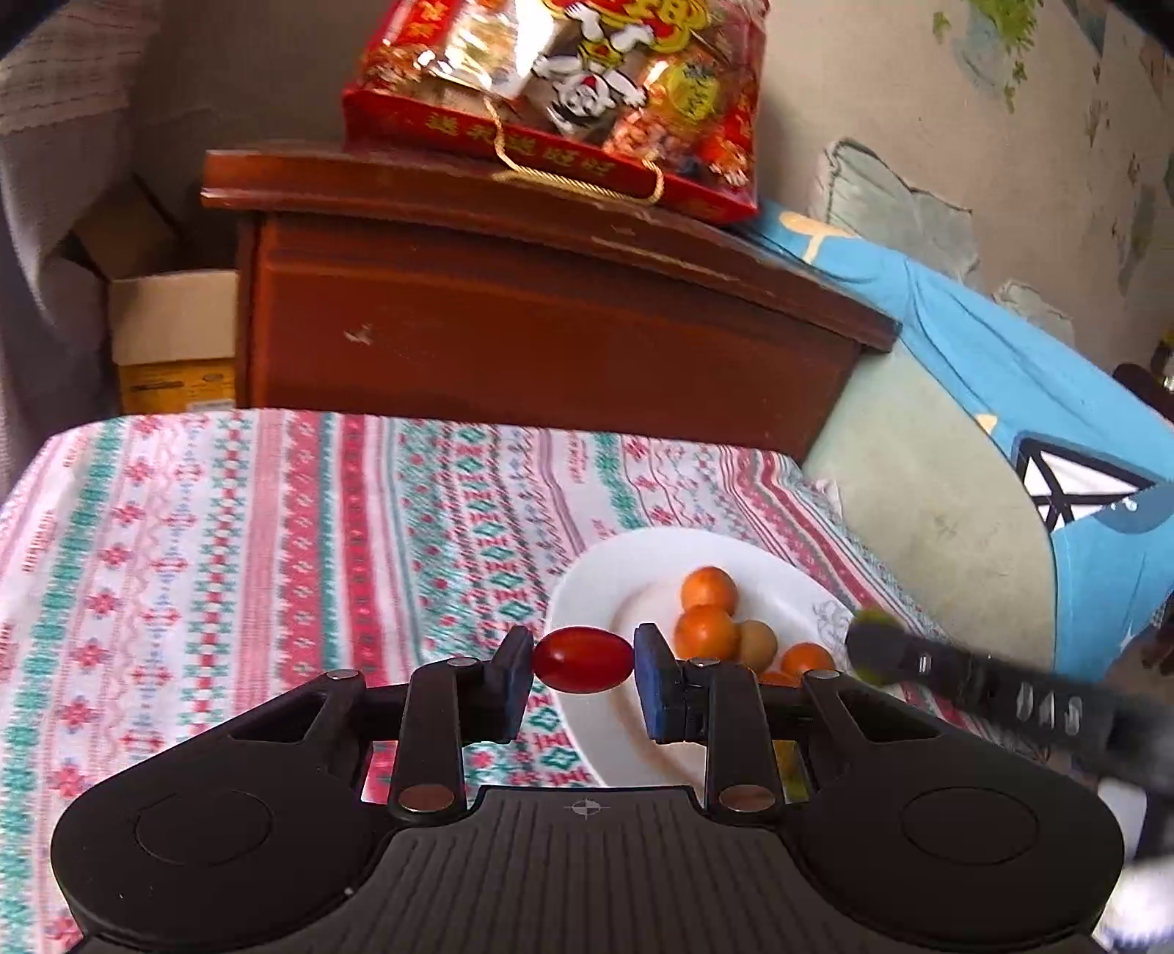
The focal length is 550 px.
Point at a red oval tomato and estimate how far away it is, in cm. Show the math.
Position in the image: (583, 660)
Edge pixels: (583, 626), (583, 694)
Size in the image = 694 - 626 = 68 px
Physical size ≈ 1.8 cm
Distance = focal length · physical size / size in the image = 550 · 1.8 / 68 = 14.6 cm
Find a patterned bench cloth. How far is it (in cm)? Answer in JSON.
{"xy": [257, 528], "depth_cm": 23.2}
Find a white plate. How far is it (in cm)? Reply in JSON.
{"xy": [609, 587], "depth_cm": 26.6}
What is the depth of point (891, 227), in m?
0.565
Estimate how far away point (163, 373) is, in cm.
33.8
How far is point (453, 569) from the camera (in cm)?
25.5
